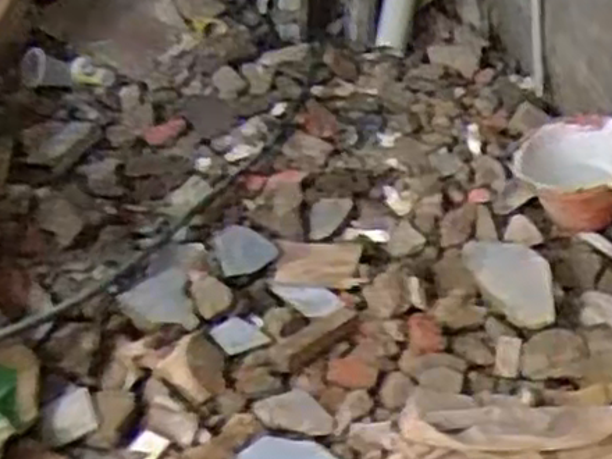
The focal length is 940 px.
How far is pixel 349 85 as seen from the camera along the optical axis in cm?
265.9

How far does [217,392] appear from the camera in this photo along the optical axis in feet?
5.56

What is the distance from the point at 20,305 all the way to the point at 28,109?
3.197ft

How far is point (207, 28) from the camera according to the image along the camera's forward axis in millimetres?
2710

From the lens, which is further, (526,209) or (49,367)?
(526,209)

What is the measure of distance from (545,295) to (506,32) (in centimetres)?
108.8

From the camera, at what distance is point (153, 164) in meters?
2.41

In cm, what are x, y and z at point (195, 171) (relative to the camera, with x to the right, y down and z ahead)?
(-27.4, -14.3, 237.7)

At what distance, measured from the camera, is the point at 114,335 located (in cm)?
177.2

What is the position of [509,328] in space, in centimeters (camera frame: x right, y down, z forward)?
(40.7, 19.9, 185.5)

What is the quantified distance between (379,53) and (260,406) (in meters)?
1.38

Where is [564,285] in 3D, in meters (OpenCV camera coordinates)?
(0.555, 0.121, 1.991)

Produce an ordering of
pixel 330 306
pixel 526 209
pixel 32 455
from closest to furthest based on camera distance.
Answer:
pixel 32 455
pixel 330 306
pixel 526 209

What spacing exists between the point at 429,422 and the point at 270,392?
29.5 cm

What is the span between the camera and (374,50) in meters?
2.78

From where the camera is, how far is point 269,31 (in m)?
2.87

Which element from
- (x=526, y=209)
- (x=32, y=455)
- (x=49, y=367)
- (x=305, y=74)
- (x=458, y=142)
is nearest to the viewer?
(x=32, y=455)

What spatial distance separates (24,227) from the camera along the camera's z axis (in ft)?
6.42

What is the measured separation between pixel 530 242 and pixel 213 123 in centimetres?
90.7

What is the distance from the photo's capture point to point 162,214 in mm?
2104

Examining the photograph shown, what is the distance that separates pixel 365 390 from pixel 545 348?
0.38 meters

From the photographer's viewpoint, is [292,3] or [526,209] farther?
[292,3]

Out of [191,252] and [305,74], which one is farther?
[305,74]
